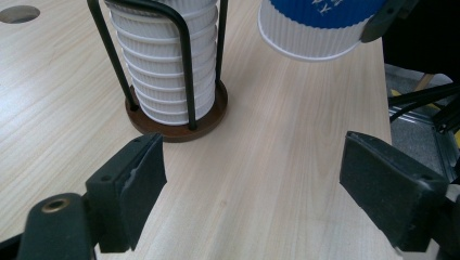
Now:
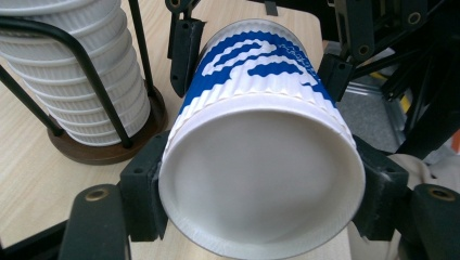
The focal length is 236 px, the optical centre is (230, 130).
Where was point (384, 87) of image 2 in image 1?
[437, 117]
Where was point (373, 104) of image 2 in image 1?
[421, 134]
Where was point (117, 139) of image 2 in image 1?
[185, 120]
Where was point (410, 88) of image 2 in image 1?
out of view
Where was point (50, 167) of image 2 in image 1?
[124, 136]
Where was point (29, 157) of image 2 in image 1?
[108, 126]
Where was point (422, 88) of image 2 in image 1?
out of view
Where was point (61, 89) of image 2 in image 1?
[155, 65]
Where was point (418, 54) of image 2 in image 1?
out of view
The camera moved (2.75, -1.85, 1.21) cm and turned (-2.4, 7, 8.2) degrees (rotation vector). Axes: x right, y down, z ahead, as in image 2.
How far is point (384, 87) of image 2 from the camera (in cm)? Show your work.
In image 1: (437, 117)
Lens distortion: small
Corrected for the turn = (437, 117) rotated by (2.4, -7, -8.2) degrees = (388, 84)
Disparity in x = 388 - 384 = 4 px, too small to triangulate
Estimated depth: about 126.6 cm
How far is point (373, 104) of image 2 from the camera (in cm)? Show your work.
In image 1: (421, 134)
Lens distortion: small
Corrected for the turn = (421, 134) rotated by (2.4, -7, -8.2) degrees = (376, 101)
Disparity in x = 376 - 373 = 3 px, too small to triangulate
Estimated depth: about 124.3 cm
